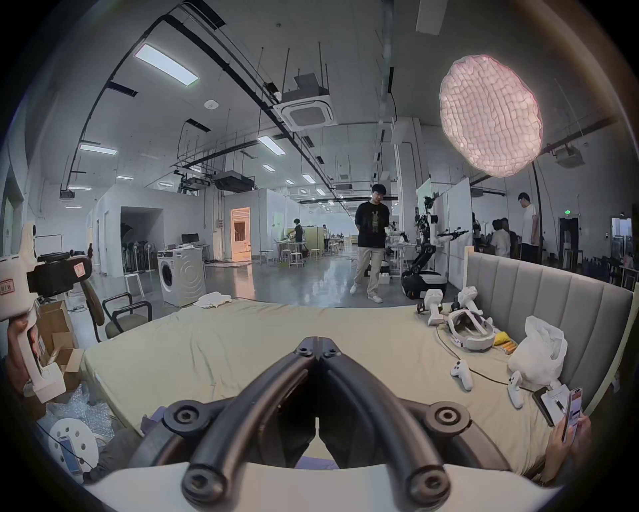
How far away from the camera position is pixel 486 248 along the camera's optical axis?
261.7cm

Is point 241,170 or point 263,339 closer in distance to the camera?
point 263,339

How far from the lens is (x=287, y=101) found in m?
2.509

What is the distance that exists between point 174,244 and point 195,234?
3.300 ft

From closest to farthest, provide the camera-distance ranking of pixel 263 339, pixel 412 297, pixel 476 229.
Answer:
pixel 263 339 < pixel 412 297 < pixel 476 229

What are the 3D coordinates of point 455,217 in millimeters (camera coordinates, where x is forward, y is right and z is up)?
(2612, 2282, 651)

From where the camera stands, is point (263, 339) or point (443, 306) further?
point (443, 306)

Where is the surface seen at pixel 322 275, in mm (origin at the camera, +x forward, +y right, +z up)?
(4755, 74, -476)

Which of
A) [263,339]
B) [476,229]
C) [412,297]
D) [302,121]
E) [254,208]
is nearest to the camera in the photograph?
[263,339]

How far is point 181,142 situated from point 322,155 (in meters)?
6.146

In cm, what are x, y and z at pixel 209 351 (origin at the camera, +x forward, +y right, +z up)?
(66.1, -47.4, -41.0)

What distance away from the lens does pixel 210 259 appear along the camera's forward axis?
716.7cm

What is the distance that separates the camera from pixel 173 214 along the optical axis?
5.883m

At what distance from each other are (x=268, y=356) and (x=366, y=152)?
27.909ft

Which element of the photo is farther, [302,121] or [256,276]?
[256,276]

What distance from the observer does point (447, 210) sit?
2.994 m

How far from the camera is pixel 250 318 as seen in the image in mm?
1041

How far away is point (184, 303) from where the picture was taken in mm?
2283

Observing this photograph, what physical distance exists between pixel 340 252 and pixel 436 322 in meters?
6.738

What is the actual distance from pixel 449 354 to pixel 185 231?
336.80 inches

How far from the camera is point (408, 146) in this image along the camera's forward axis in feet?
17.419

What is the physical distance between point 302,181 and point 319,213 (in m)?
1.599

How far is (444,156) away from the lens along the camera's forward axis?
6.077 metres
